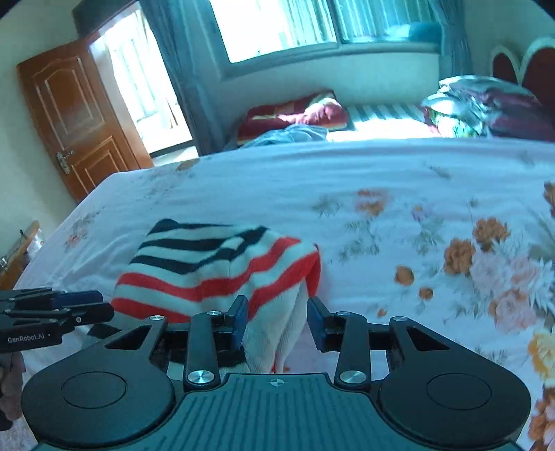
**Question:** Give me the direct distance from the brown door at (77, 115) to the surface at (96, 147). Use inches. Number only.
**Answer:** 14.8

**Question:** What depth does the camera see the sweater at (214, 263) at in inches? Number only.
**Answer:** 10.3

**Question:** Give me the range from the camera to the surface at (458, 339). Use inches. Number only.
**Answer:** 6.9

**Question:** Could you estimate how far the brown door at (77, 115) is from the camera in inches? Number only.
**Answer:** 60.0

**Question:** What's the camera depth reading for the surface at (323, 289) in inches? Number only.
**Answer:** 10.2

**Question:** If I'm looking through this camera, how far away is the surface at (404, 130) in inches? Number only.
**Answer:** 44.5

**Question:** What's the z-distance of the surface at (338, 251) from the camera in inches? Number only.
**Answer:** 11.5

